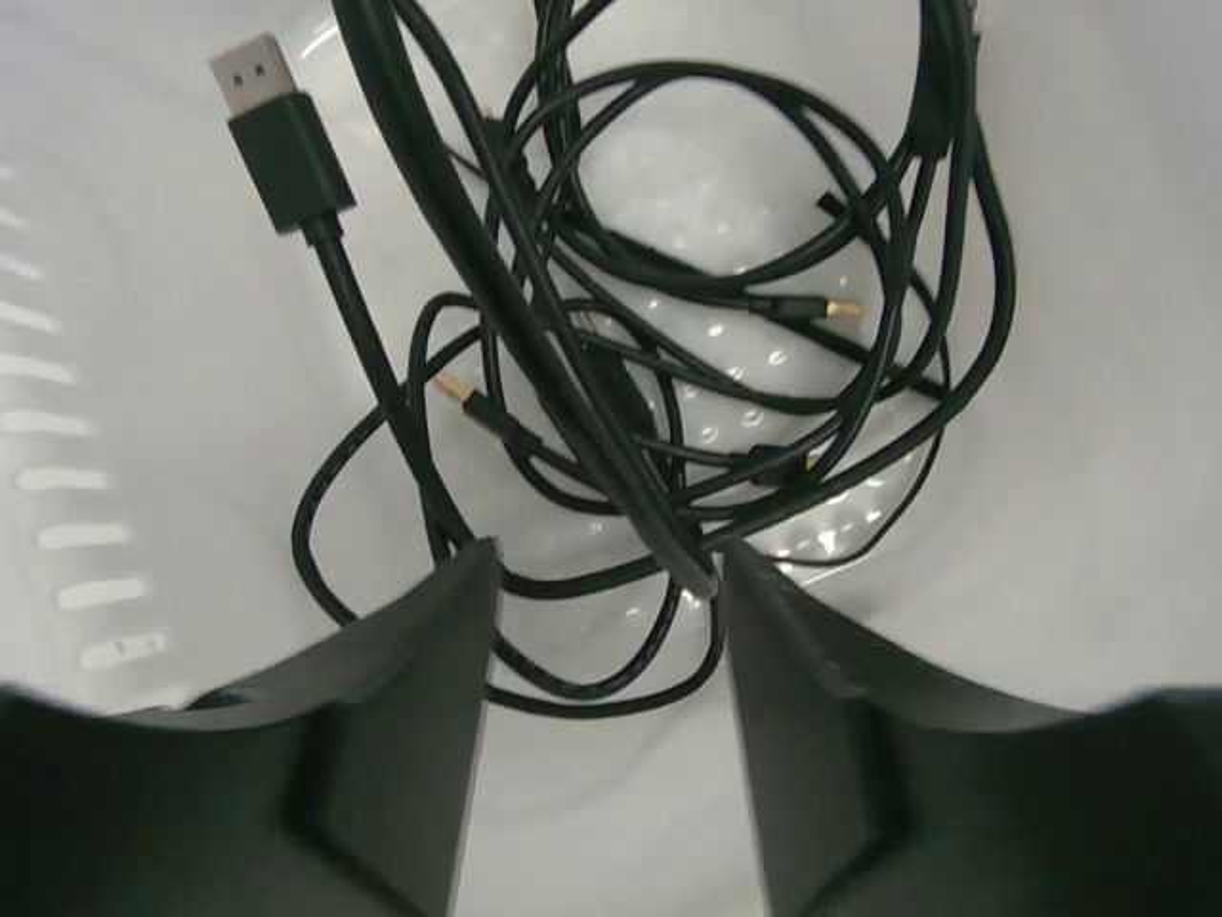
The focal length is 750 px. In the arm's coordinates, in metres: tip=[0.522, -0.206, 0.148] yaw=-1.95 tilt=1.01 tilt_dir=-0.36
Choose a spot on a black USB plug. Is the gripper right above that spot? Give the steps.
Black USB plug: at (277, 128)
Going straight down, the gripper lands at: (622, 560)
Gap right in the picture ≈ -0.076 m
Gap up in the picture ≈ 0.099 m
Picture right, in the arm's axes = (cos(yaw), sin(yaw)) = (cos(-1.95), sin(-1.95)) = (-0.370, -0.929)
Picture up, in the arm's axes = (-sin(yaw), cos(yaw)) = (0.929, -0.370)
Move = gap right × picture right + gap up × picture up = -0.076 × (-0.370, -0.929) + 0.099 × (0.929, -0.370) = (0.120, 0.034) m
New position = tip + move = (0.522, -0.206) + (0.120, 0.034) = (0.642, -0.172) m
Length of the move = √(0.120² + 0.034²) = 0.125 m
Lined up (within 0.02 m)? 0.125 ≥ 0.02, so no
